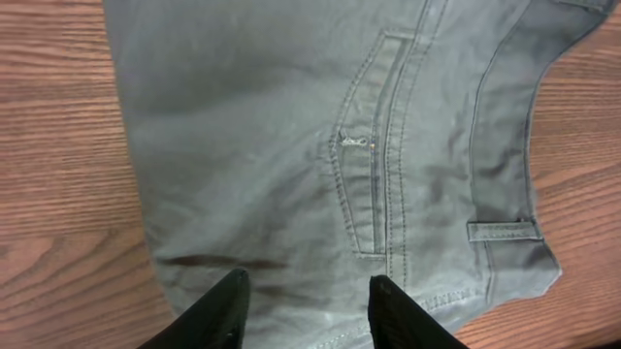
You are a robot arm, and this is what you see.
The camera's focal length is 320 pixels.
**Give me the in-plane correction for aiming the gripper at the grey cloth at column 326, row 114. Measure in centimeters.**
Right by 1.0 cm; up by 1.9 cm

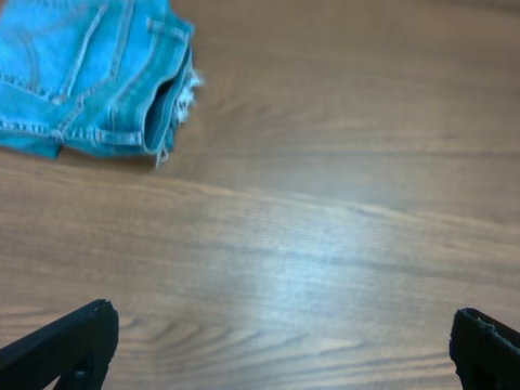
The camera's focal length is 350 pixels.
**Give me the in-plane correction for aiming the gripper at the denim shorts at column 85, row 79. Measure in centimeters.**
Left by 23.2 cm; up by 1.6 cm

